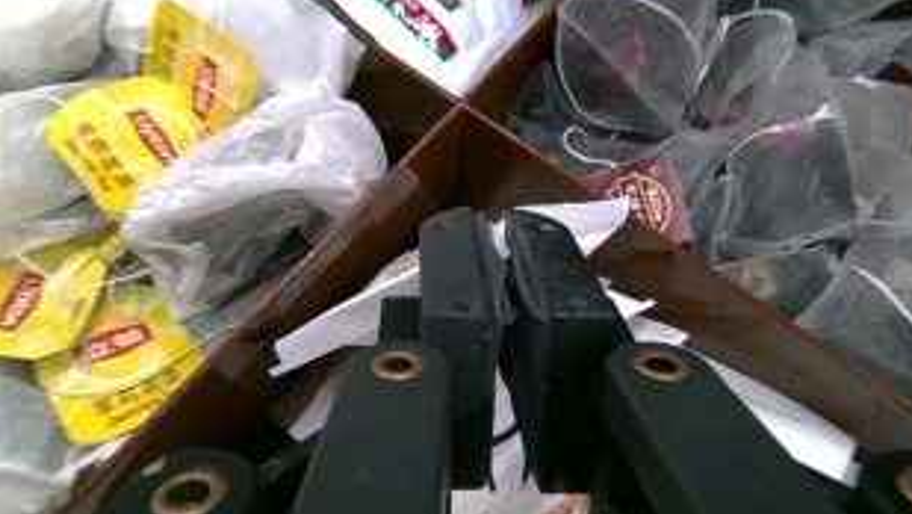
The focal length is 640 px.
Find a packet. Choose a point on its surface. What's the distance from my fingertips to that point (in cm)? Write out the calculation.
Where the fingertips would meet: at (488, 273), depth: about 11.4 cm
Packet: at (110, 379), depth: about 12.4 cm
Forward = object depth - fingertip depth = 12.4 - 11.4 = 1.0 cm
Right of the fingertips: about -7.2 cm
Down from the fingertips: about 2.1 cm
Distance = sqrt(forward^2 + right^2 + down^2) = sqrt(1.0^2 + (-7.2)^2 + 2.1^2) = 7.6 cm
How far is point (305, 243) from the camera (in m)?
0.14
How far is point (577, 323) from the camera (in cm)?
7.5
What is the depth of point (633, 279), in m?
0.14
